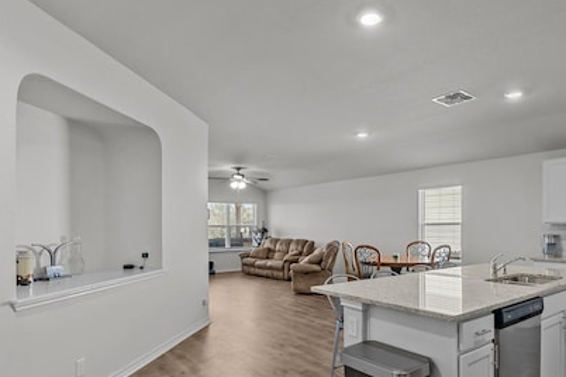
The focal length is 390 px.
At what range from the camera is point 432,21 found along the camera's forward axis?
2.64 metres

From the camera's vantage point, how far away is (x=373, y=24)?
2713 mm

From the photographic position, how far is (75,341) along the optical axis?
9.52 ft

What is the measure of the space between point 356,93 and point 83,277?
3091 millimetres

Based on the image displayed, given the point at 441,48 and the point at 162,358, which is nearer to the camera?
the point at 441,48

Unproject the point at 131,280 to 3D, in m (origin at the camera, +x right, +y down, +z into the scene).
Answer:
(-1.34, 0.84, 3.55)

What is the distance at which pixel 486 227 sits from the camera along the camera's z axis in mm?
6036

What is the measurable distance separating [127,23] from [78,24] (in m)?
0.35

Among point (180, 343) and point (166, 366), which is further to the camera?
point (180, 343)

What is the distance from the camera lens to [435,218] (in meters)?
7.04

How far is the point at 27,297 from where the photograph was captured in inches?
101

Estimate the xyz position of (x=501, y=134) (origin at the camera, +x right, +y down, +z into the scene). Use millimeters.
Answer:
(3059, -749, 5220)

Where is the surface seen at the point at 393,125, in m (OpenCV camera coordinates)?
(1.49, -0.82, 5.14)

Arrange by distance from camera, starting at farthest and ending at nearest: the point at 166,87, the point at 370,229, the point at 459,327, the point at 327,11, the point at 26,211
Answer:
the point at 370,229 → the point at 166,87 → the point at 26,211 → the point at 327,11 → the point at 459,327

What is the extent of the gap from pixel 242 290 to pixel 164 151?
4481 mm

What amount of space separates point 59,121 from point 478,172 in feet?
19.2

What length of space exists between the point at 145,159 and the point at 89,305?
165cm

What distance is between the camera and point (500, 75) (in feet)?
11.2

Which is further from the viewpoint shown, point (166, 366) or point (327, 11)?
point (166, 366)

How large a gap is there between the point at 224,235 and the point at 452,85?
848cm

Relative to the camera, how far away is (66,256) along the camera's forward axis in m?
3.71

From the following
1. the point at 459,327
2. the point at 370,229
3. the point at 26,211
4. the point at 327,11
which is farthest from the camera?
the point at 370,229

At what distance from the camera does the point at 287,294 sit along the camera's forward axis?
24.1 feet
